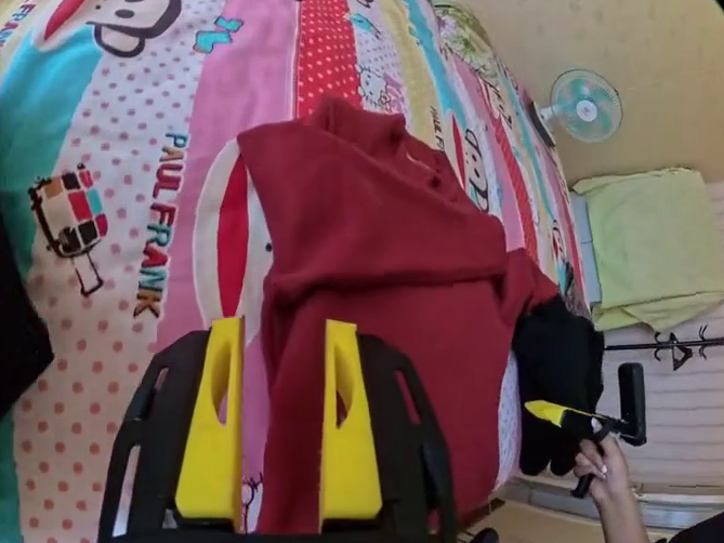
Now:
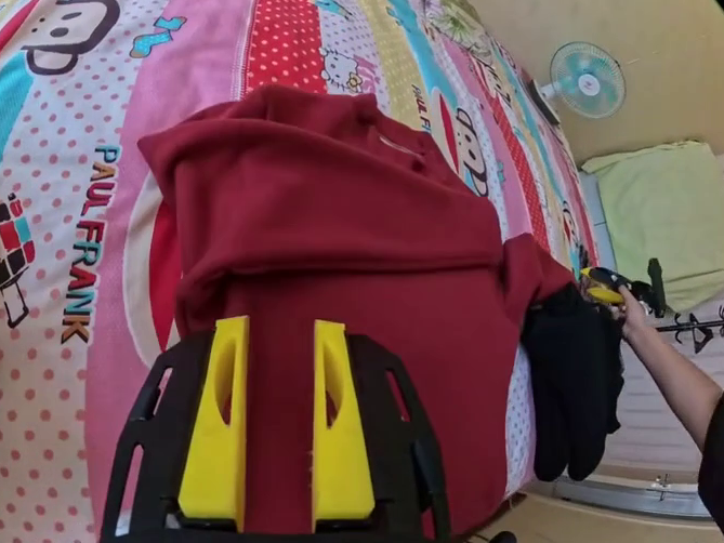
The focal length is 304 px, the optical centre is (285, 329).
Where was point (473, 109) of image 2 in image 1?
[479, 130]
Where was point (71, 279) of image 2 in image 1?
[145, 257]
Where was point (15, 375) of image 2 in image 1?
[82, 346]
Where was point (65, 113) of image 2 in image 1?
[135, 96]
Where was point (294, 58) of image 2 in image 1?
[336, 73]
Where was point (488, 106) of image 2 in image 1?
[492, 126]
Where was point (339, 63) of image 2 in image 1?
[371, 80]
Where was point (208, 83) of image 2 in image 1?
[264, 88]
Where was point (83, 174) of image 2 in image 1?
[153, 155]
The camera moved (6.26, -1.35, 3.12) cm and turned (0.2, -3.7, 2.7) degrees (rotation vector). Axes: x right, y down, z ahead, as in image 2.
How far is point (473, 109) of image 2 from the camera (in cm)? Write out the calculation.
Match in image 1: (479, 130)
Lens distortion: too large to triangulate
Depth ≈ 48.4 cm
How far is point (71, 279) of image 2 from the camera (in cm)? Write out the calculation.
Match in image 1: (145, 257)
Lens distortion: too large to triangulate
Depth ≈ 19.4 cm
